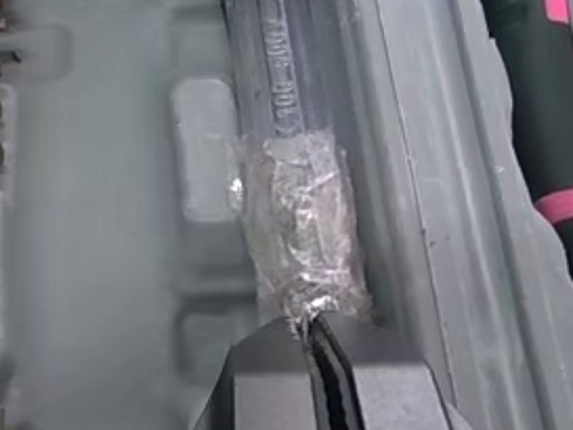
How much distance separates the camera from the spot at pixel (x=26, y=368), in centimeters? 11.0 cm
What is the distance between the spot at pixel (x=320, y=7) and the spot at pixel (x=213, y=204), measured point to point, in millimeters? 40 mm
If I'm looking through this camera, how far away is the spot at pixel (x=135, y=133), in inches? 5.1 in
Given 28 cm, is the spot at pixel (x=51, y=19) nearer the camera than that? Yes
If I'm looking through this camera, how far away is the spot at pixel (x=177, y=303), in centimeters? 11.6 cm
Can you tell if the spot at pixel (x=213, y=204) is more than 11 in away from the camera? No
